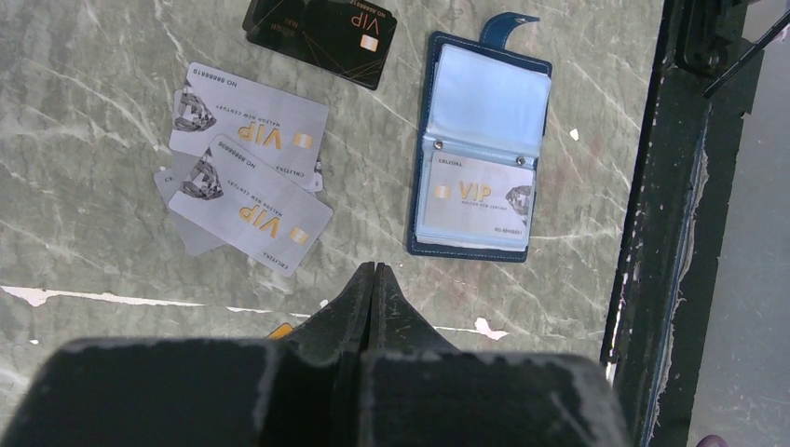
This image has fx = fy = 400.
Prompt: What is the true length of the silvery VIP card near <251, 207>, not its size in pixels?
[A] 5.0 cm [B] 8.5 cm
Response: [B] 8.5 cm

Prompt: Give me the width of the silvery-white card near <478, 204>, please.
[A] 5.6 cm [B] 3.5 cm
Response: [A] 5.6 cm

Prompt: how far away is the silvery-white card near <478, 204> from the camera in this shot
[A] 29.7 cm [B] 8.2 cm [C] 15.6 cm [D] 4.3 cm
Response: [A] 29.7 cm

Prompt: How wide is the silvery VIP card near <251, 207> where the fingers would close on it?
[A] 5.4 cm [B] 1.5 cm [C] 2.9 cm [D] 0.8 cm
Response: [A] 5.4 cm

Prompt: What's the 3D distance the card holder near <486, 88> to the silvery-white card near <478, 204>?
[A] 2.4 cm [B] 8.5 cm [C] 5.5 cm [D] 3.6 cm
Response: [B] 8.5 cm

